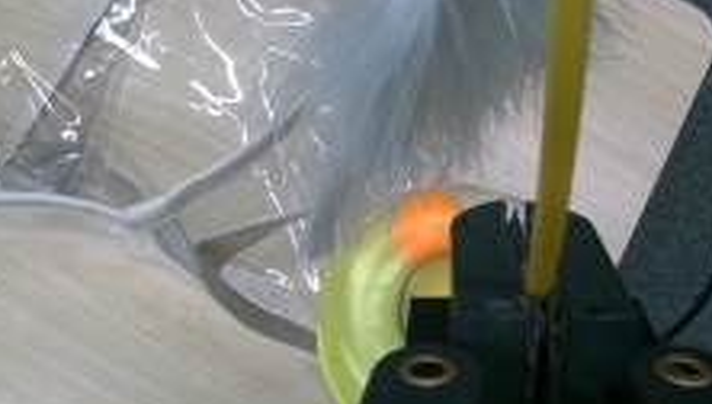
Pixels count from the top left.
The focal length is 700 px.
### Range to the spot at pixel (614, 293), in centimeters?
8.2 cm

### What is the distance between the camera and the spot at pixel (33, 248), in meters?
0.447 m

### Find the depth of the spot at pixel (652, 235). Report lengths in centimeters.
107.4 cm

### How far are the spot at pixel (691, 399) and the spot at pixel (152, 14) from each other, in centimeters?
46.9 cm

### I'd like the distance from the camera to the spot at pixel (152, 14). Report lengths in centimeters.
48.0 cm

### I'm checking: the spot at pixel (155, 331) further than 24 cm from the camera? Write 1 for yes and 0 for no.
1

